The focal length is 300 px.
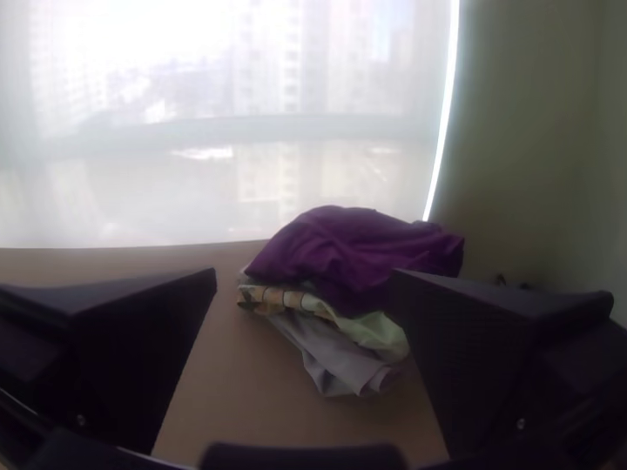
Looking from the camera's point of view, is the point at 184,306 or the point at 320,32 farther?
the point at 320,32

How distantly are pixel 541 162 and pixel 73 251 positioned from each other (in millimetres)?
1516

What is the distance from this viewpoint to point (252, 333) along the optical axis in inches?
16.07

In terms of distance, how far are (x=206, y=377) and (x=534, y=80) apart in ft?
3.908

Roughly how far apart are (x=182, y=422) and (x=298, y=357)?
17.6 cm

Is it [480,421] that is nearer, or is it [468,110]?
[480,421]

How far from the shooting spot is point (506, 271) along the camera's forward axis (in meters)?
1.229

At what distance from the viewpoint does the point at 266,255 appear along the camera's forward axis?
41.8 centimetres

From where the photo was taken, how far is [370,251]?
36.0 cm

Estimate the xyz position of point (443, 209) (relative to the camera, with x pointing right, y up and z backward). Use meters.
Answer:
(0.429, 0.076, -0.921)

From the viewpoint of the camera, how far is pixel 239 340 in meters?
0.395

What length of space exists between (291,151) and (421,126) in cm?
36.7

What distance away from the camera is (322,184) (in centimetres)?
78.4

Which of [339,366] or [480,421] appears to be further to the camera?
[339,366]

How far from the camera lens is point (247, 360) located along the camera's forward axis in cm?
36.8

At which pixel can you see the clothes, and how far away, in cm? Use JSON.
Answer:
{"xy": [357, 251], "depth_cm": 35.9}

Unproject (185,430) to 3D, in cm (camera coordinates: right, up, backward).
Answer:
(-14.3, -23.3, -27.0)

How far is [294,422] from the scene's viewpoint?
29.9cm
